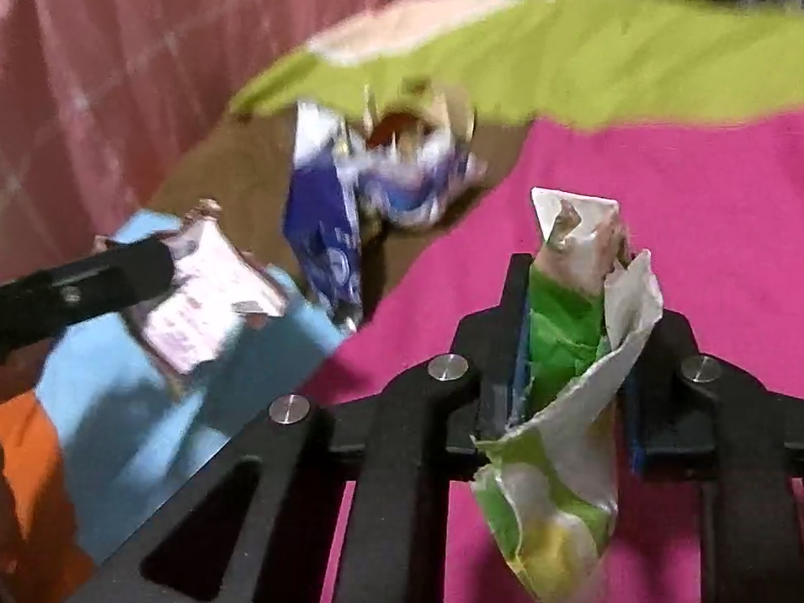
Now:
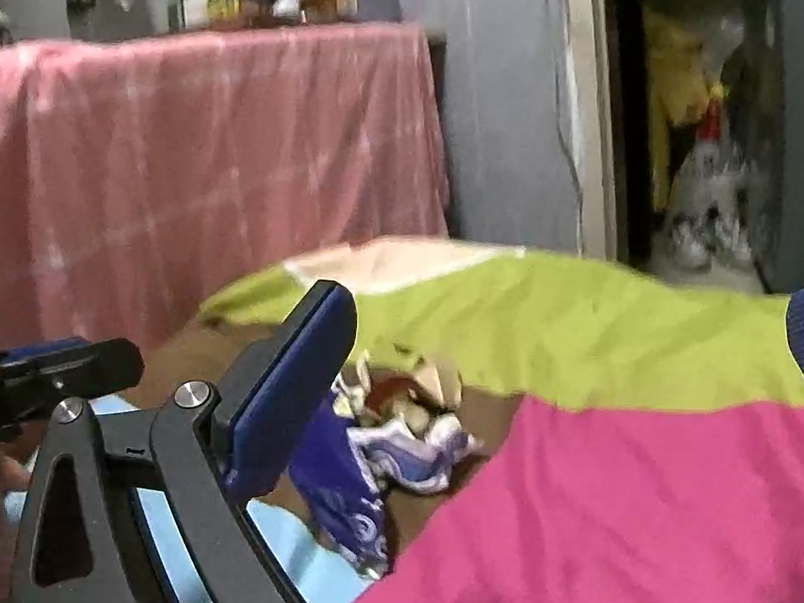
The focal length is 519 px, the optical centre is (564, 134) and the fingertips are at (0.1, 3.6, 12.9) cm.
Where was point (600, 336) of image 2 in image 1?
[629, 55]
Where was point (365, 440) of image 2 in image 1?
[354, 175]
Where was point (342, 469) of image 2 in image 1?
[328, 209]
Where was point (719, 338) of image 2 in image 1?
[759, 46]
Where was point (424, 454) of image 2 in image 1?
[410, 177]
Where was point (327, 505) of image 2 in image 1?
[309, 252]
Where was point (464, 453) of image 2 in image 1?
[463, 182]
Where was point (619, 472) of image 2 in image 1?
[635, 187]
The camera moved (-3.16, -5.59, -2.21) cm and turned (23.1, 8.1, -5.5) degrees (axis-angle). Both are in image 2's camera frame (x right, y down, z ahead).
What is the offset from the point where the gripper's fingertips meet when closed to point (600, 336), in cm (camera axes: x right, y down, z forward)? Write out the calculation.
In image 1: (629, 55)
Lens distortion: too large to triangulate
Depth ≈ 33.4 cm
Right of the camera ≈ 2.5 cm
Down from the camera ≈ 13.7 cm
From the fingertips = (right, down, depth) - fingertips = (2.5, 13.7, 33.4) - (0.1, 3.6, 12.9) = (2.4, 10.1, 20.5) cm
If I closed now, would that point be between the fingertips? no
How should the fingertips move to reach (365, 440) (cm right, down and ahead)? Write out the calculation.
In image 1: (354, 175)
Lens distortion: too large to triangulate
Depth ≈ 19.6 cm
Right of the camera ≈ -9.1 cm
Down from the camera ≈ 14.1 cm
From the fingertips = (right, down, depth) - fingertips = (-9.1, 14.1, 19.6) - (0.1, 3.6, 12.9) = (-9.2, 10.5, 6.7) cm
If I closed now, would that point be between the fingertips? no
